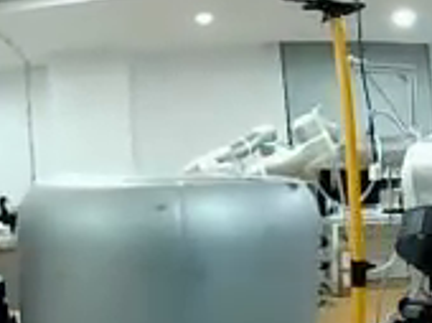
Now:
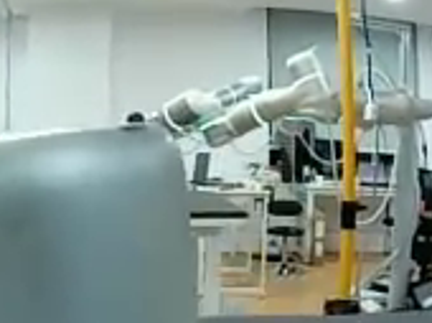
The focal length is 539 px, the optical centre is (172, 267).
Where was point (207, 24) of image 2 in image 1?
[221, 63]
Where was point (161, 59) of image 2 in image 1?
[180, 100]
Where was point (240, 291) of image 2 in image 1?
out of view
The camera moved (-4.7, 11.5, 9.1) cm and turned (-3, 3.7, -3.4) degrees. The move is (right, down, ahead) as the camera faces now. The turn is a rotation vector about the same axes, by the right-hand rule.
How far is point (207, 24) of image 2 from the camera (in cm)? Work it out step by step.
Match in image 1: (221, 63)
Lens distortion: too large to triangulate
Depth by eye ≈ 485.5 cm
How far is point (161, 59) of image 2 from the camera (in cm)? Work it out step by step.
Match in image 1: (180, 100)
Lens distortion: too large to triangulate
Depth by eye ≈ 491.7 cm
